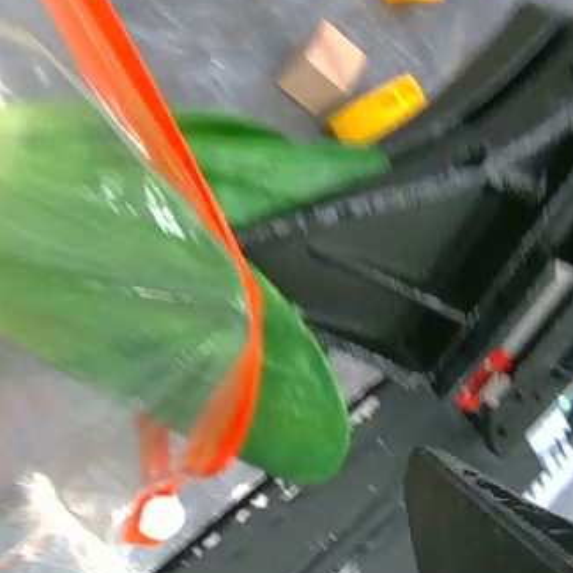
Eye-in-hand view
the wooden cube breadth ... 3 centimeters
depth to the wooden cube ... 41 centimeters
